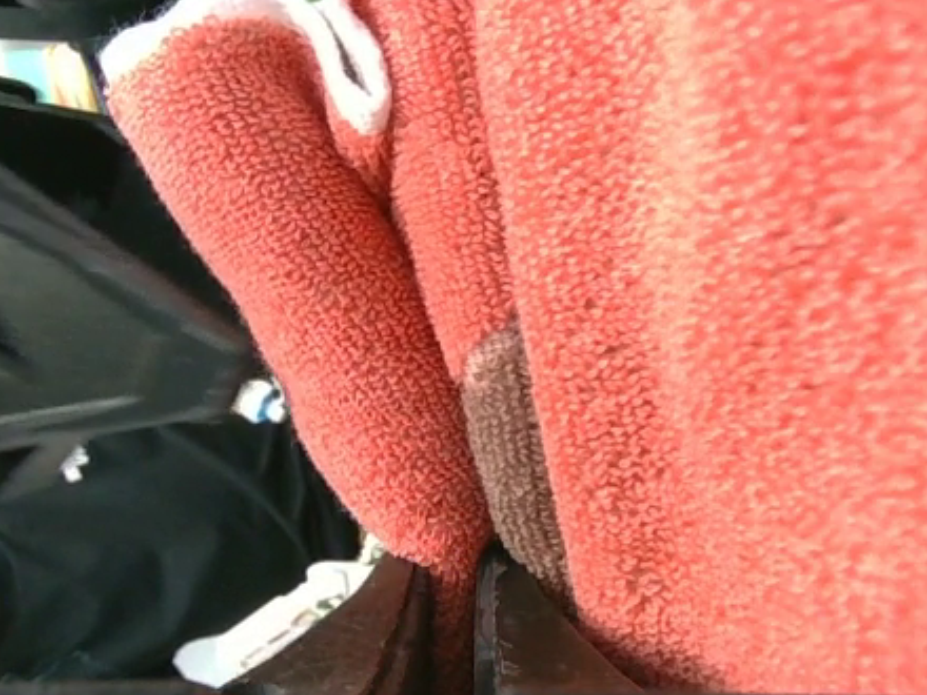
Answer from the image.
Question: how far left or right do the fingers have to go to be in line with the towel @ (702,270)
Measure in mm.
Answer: 24 millimeters to the right

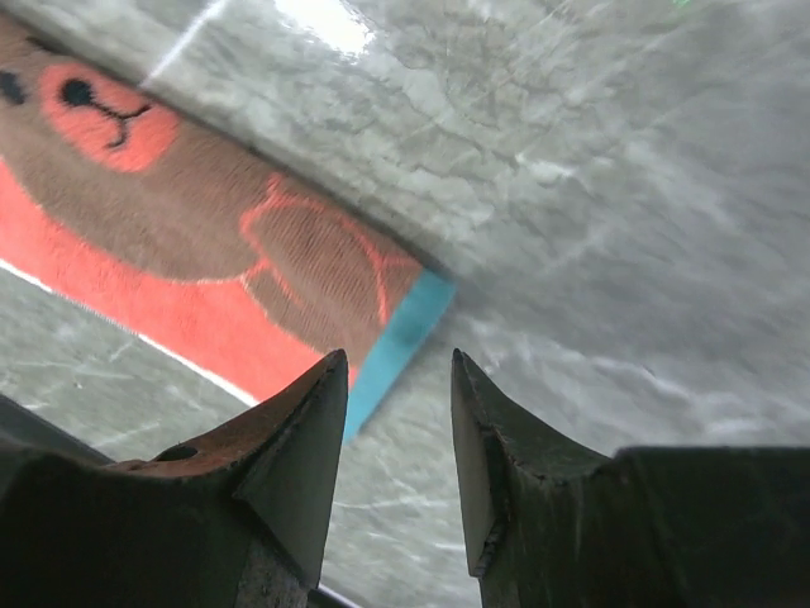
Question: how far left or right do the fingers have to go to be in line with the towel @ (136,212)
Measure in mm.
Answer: 103 millimeters to the left

